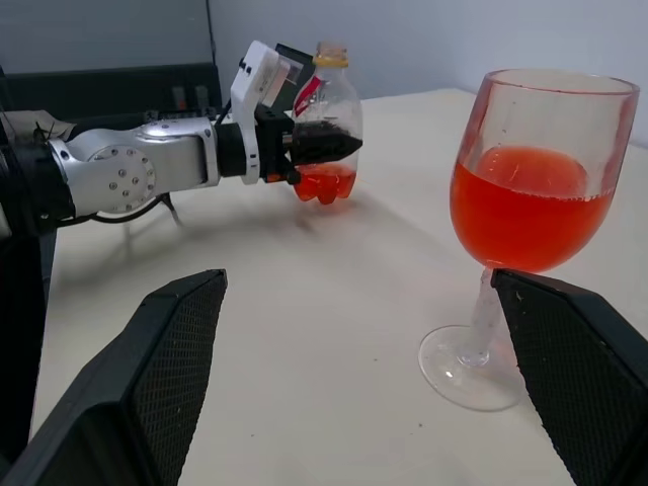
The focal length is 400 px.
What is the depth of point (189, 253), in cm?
35.8
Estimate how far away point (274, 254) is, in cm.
35.8
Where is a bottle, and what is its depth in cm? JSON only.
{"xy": [327, 101], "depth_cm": 36.3}
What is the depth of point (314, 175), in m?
0.396
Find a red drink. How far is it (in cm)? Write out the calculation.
Pixel: (329, 181)
Edge pixels: (302, 179), (352, 187)
Apparent size = sqrt((352 - 302)^2 + (187 - 179)^2) = 51 px
True size: about 5.5 cm
Depth = focal length * true size / apparent size = 400 * 5.5 / 51 = 43.1 cm
